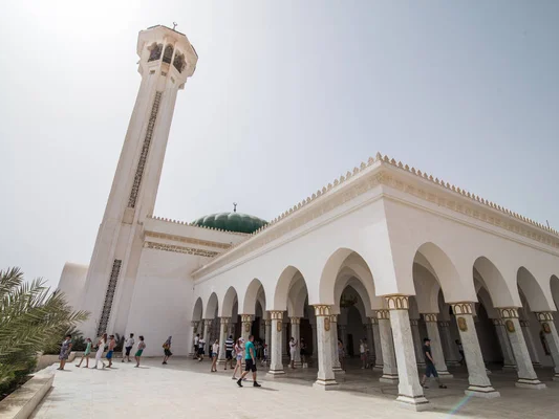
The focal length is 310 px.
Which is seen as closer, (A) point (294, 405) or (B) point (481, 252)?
(A) point (294, 405)

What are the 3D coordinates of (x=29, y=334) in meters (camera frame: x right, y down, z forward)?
(-2.89, 1.45, 3.48)

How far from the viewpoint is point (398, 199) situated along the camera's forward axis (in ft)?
22.6

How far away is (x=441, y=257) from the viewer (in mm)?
7393

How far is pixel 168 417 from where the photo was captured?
439cm

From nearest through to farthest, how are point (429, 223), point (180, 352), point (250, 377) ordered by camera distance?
point (429, 223), point (250, 377), point (180, 352)

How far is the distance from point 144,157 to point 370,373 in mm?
15492

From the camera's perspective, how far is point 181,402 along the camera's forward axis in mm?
5325

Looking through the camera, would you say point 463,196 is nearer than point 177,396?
No

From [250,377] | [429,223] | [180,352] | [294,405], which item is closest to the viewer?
[294,405]

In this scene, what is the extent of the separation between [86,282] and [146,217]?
167 inches

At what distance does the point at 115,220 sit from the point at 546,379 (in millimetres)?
17993

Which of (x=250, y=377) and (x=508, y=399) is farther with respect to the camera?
(x=250, y=377)

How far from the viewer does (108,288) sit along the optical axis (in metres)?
14.9

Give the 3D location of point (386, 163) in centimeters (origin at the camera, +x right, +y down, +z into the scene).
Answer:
(232, -99, 680)

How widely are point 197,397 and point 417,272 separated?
762cm

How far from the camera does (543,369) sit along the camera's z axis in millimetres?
11451

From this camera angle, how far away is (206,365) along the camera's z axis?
1225 cm

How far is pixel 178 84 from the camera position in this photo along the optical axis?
20453mm

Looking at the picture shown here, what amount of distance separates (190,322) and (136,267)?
398 cm

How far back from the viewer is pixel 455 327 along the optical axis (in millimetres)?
15068

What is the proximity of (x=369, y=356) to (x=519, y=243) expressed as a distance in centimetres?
788

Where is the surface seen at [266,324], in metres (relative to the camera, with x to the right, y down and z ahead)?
(-0.53, 4.72, 12.66)
